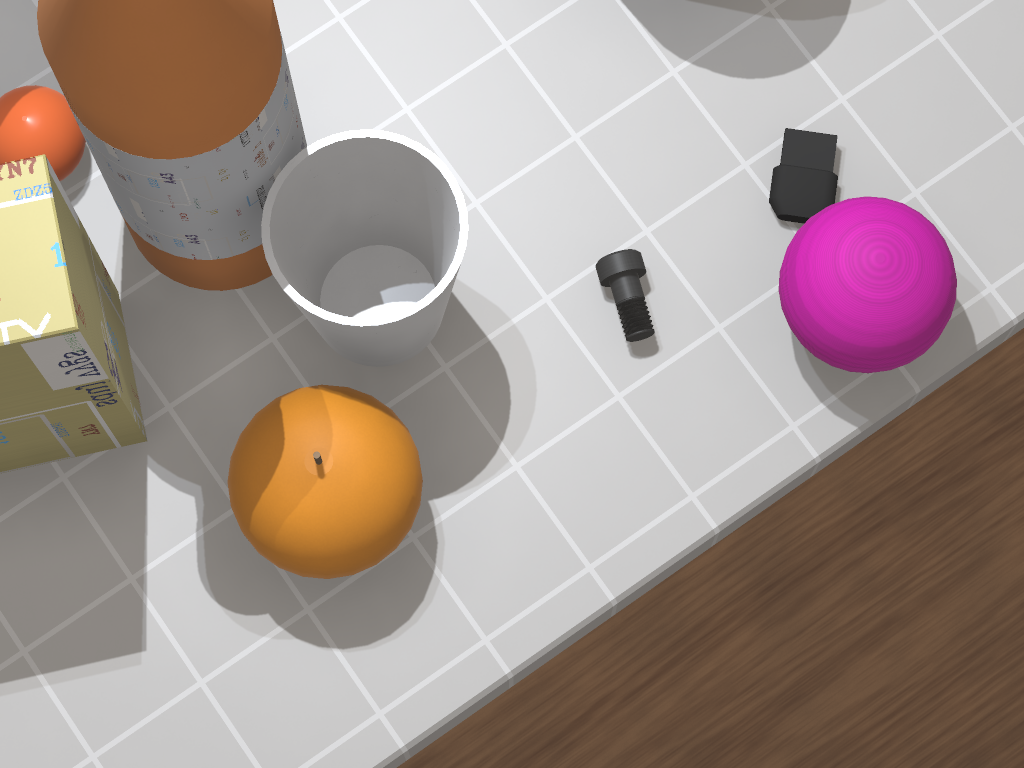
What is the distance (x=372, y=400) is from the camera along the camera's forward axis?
0.905 m

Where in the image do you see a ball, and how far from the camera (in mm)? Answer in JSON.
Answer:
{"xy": [867, 284], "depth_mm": 898}

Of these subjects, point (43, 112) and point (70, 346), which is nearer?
point (70, 346)

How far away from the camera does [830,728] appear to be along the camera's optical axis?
64.92 inches

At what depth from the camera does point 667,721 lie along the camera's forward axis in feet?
5.414

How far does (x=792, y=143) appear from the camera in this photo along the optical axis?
0.972 m

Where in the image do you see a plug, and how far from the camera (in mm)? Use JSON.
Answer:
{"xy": [804, 175], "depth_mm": 966}

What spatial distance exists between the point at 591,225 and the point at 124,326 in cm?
18.7

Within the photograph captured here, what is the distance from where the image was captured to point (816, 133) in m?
0.973

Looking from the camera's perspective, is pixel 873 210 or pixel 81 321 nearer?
pixel 81 321

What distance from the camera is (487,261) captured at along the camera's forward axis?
0.969 m

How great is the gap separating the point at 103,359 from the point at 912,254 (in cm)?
29.5

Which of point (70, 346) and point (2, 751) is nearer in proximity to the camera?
point (70, 346)

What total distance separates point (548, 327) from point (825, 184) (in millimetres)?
122

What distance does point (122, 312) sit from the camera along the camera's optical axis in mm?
964

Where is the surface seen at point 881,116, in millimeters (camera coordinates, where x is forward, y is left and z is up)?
(984, -148, 107)

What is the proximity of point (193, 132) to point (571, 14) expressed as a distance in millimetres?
242

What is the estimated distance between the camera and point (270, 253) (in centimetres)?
87.1

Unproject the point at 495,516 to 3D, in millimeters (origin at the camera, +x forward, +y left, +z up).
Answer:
(943, 6, -51)
